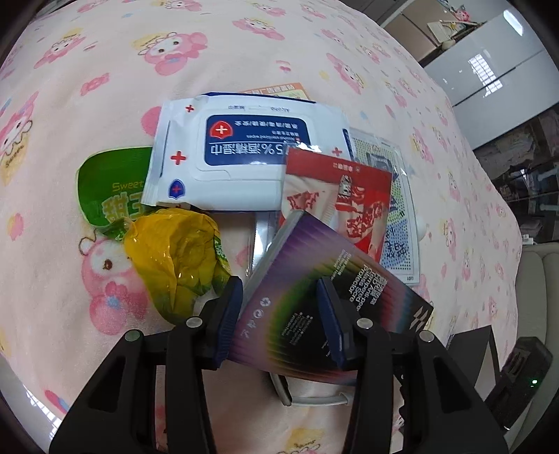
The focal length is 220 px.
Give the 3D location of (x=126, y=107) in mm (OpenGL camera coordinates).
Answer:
(-119, 95, -117)

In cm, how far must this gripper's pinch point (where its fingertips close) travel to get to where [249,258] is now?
3.1

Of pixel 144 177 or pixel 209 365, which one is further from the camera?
pixel 144 177

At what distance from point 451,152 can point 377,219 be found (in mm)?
583

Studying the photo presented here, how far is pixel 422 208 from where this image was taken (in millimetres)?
280

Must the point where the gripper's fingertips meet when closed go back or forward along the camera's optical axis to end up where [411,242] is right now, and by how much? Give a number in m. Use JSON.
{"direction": "forward", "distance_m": 0.052}

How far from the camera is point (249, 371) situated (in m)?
0.13

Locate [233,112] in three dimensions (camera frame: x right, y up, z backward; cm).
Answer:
(-3.2, 8.3, -13.8)

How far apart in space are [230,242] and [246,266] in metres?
0.02

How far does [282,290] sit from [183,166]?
96 millimetres

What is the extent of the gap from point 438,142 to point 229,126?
555mm

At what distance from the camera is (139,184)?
11.6cm

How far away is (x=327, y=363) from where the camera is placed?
12.6cm

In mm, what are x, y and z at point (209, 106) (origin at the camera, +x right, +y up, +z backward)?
(-52, 92, -137)

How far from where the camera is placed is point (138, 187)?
115mm

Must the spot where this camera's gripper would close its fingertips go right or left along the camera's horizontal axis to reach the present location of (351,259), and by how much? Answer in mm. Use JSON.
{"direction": "right", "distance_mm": 46}

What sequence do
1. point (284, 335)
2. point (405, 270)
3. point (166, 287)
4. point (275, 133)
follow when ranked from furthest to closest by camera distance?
point (405, 270) > point (275, 133) > point (284, 335) > point (166, 287)

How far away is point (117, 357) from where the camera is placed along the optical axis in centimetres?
5.1

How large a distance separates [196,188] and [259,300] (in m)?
0.07

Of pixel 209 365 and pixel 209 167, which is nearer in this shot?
pixel 209 365

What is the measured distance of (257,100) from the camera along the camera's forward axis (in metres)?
0.15

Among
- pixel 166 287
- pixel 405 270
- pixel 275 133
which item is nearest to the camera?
pixel 166 287

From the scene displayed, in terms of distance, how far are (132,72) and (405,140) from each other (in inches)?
15.89

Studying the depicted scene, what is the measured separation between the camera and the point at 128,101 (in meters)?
0.12

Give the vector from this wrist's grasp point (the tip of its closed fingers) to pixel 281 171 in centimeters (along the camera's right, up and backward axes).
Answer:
(0.3, 7.1, -0.2)

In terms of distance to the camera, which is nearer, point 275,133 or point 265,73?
point 275,133

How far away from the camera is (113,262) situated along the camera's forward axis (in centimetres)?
10.5
